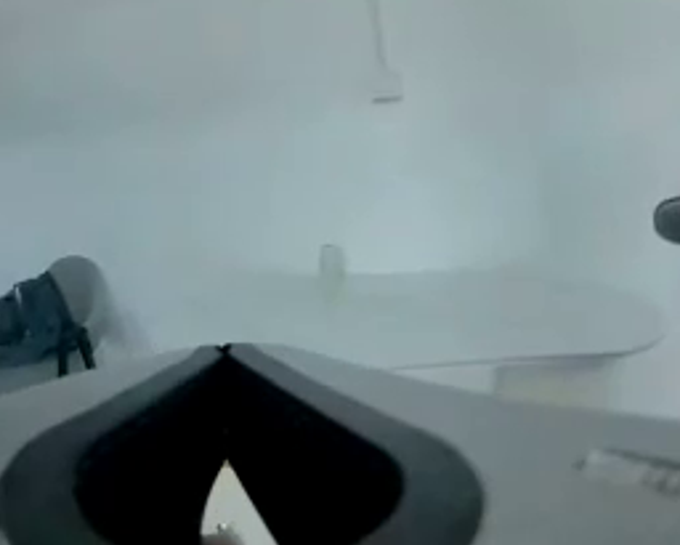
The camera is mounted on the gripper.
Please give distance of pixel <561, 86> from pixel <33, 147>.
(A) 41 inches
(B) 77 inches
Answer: (B) 77 inches
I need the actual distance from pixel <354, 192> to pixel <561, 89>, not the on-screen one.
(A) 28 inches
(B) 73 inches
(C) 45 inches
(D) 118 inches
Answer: (A) 28 inches
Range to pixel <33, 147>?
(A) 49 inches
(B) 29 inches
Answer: (A) 49 inches
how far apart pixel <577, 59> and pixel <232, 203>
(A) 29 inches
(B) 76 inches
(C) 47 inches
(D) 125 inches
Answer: (C) 47 inches
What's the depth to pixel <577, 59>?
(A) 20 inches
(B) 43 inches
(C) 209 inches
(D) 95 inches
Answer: (B) 43 inches
